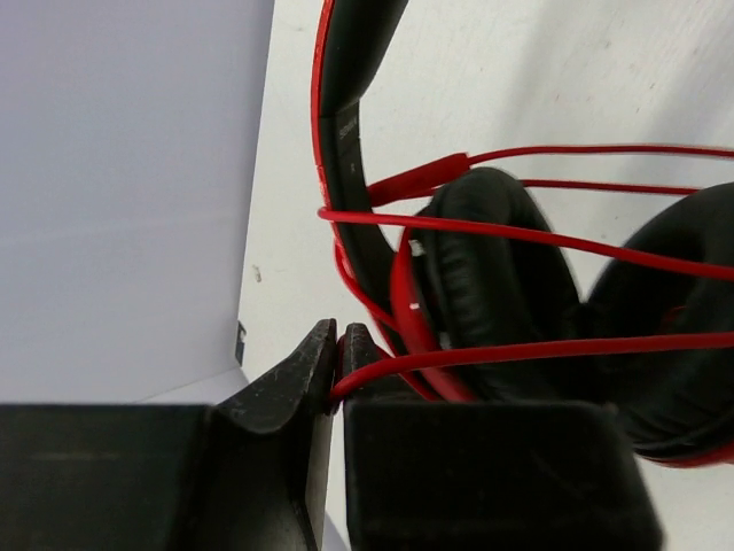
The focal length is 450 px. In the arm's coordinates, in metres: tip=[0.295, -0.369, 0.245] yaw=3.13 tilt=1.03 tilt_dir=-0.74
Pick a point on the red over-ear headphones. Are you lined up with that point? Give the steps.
Red over-ear headphones: at (493, 288)
Where the gripper would land if it went straight down: (631, 245)
Gap right in the image ≈ 0.038 m (measured parallel to the ground, though from here the point appears left of the landing spot)
Gap up in the image ≈ 0.018 m (measured parallel to the ground, though from here the point appears below the landing spot)
Image right, in the arm's axes = (cos(yaw), sin(yaw)) = (cos(3.13), sin(3.13)) = (-1.000, 0.012)
Image up, in the arm's axes = (-sin(yaw), cos(yaw)) = (-0.012, -1.000)
Move = gap right * image right + gap up * image up = 0.038 * (-1.000, 0.012) + 0.018 * (-0.012, -1.000) = (-0.038, -0.018) m
Goal = tip + move = (0.295, -0.369) + (-0.038, -0.018) = (0.257, -0.387) m
Distance to move = sqrt((-0.038)^2 + (-0.018)^2) = 0.042 m
Lined up (within 0.02 m)? 0.042 >= 0.02, so no
